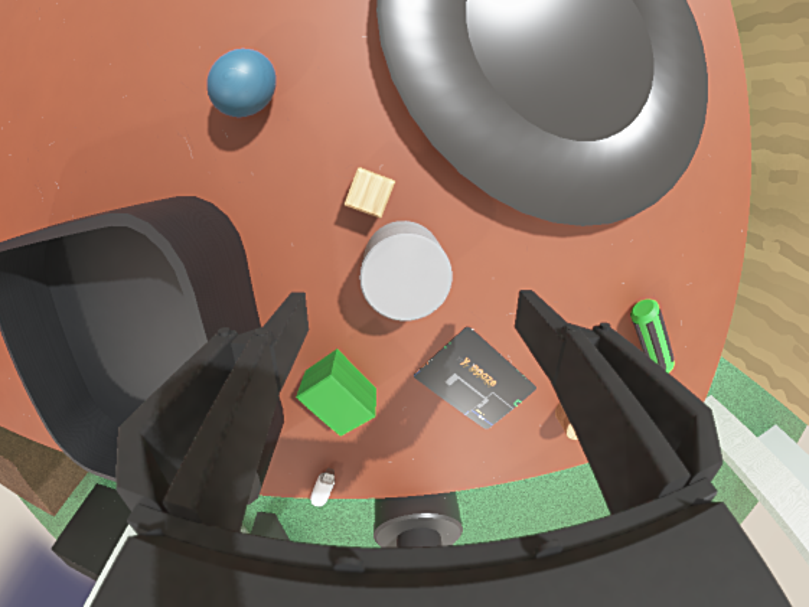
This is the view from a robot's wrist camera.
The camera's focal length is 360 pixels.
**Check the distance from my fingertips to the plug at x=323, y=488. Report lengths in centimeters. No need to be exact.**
about 21 cm

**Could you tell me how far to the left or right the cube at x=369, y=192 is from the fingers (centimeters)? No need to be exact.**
left 2 cm

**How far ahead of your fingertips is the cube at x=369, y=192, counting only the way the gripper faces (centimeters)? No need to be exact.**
about 4 cm

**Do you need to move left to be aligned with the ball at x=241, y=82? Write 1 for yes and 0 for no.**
1

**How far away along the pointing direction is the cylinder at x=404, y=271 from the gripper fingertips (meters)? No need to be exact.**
about 0.02 m

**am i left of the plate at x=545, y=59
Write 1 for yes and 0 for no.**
1

